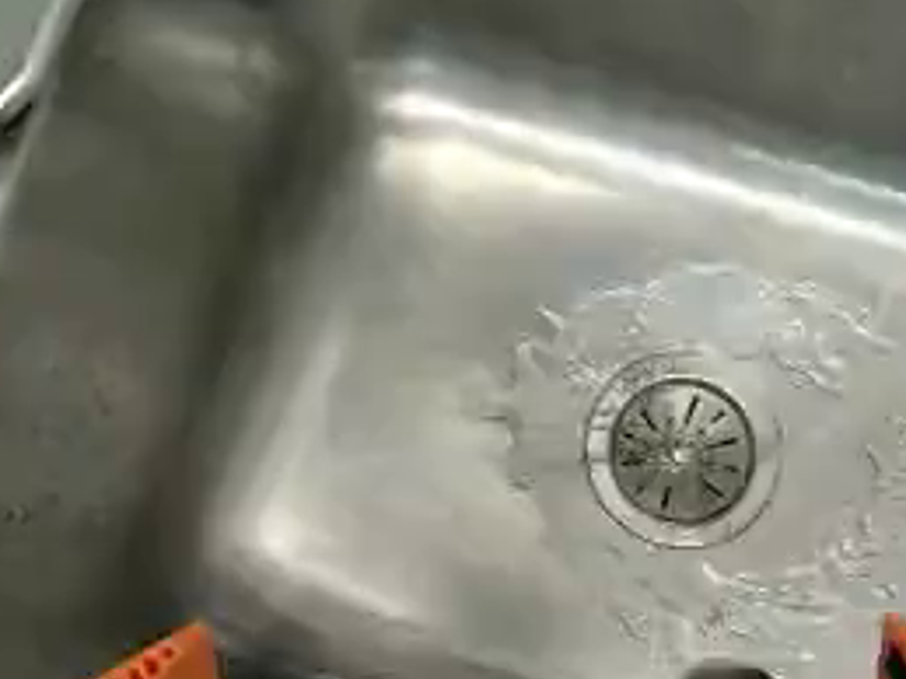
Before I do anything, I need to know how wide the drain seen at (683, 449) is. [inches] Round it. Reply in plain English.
The span of the drain seen at (683, 449) from edge to edge is 4 in.
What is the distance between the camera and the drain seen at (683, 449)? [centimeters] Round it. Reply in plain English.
The drain seen at (683, 449) appears at a camera distance of 49 cm.
